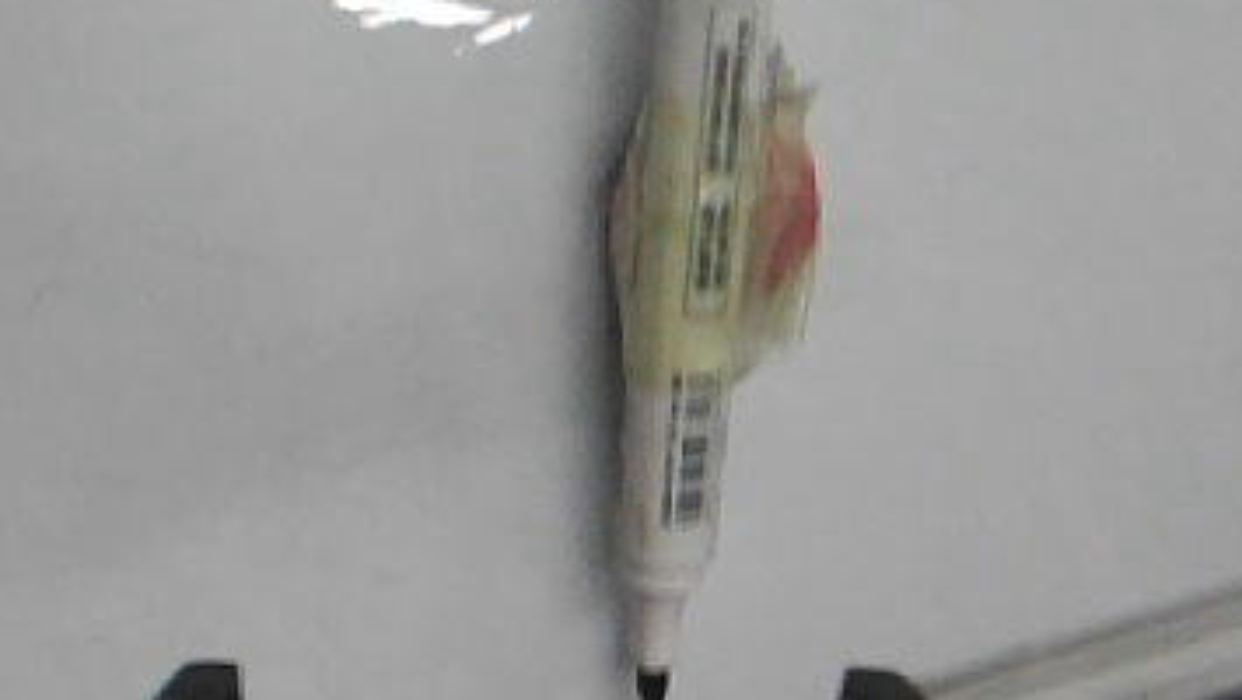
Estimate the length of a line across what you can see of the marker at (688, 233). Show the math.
Real size ≈ 1.9 cm
Edge pixels: (612, 225), (752, 240)
Size in pixels = sqrt((752 - 612)^2 + (240 - 225)^2) = 141 px
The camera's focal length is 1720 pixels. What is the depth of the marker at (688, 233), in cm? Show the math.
Depth = focal length * real size / size in pixels = 1720 * 1.9 / 141 = 23.2 cm
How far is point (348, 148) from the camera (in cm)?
23.6
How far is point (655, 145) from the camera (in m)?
0.22
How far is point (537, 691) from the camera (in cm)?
26.3
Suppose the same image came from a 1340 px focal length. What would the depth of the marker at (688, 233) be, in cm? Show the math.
Depth = focal length * real size / size in pixels = 1340 * 1.9 / 141 = 18.1 cm
